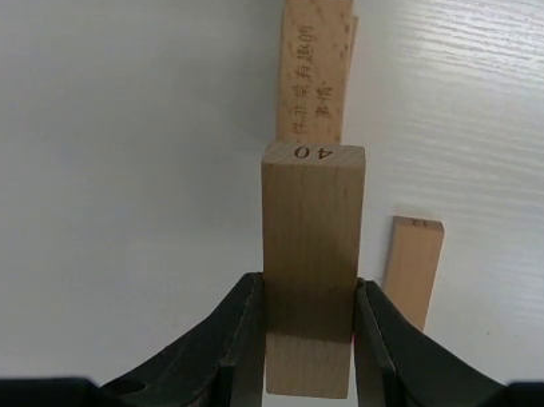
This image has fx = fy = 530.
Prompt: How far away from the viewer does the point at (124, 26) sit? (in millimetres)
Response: 272 mm

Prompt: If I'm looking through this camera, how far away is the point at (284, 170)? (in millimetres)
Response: 121 mm

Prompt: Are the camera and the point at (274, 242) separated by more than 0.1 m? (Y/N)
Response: Y

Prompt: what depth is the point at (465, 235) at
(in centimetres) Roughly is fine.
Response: 28 cm

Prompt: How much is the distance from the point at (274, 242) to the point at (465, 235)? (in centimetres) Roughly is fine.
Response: 18 cm

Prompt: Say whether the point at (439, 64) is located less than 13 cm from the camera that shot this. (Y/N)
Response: N

